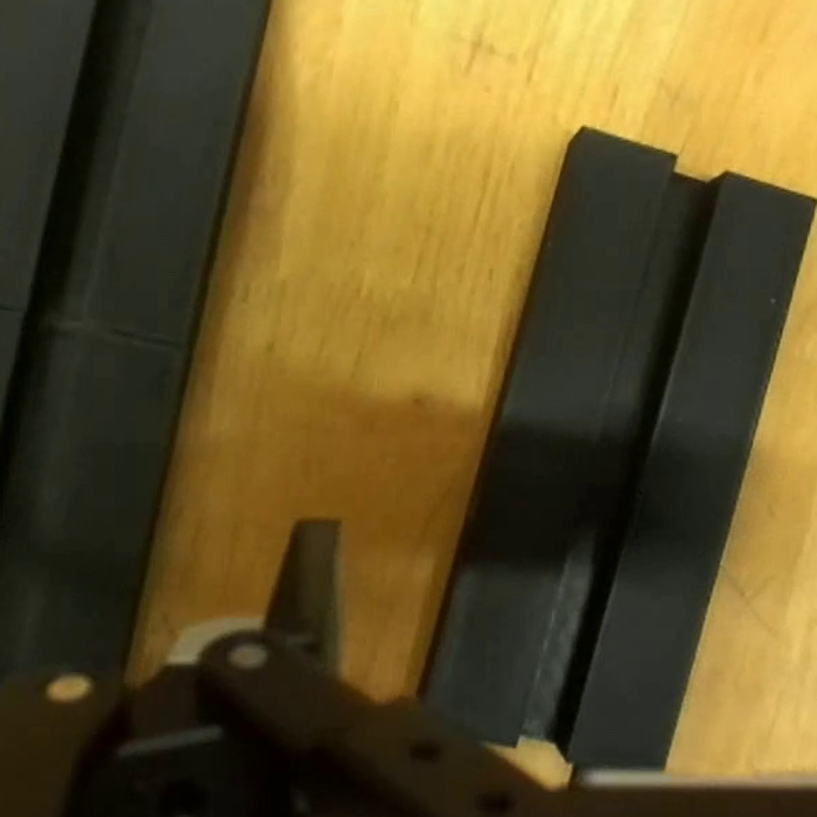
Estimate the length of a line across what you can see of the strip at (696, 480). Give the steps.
Actual size: about 2.6 cm
Opposite edges: (642, 466), (738, 492)
Size in the image = sqrt((738 - 642)^2 + (492 - 466)^2) = 99 px
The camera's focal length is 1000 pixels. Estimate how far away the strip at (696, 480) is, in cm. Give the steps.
Depth = focal length * actual size / size in the image = 1000 * 2.6 / 99 = 26.3 cm
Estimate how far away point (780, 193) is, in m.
0.252
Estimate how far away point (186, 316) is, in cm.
24.0
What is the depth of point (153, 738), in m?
0.109
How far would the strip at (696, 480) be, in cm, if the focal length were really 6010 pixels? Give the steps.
Depth = focal length * actual size / size in the image = 6010 * 2.6 / 99 = 157.8 cm
